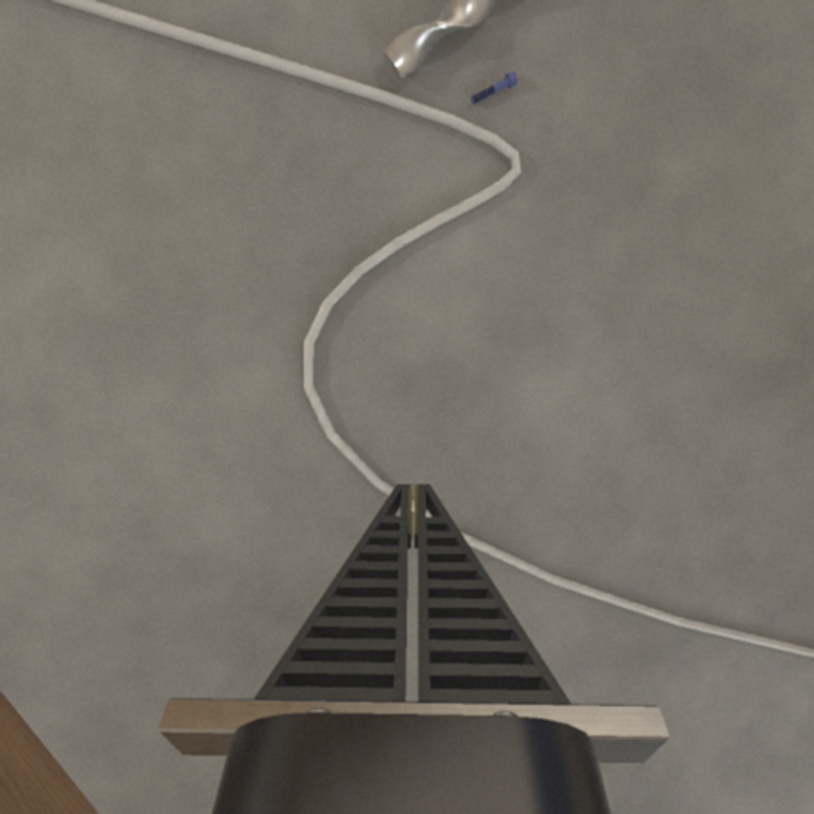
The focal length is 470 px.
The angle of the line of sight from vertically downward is 11 deg.
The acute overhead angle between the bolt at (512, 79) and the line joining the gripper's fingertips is 28 deg.
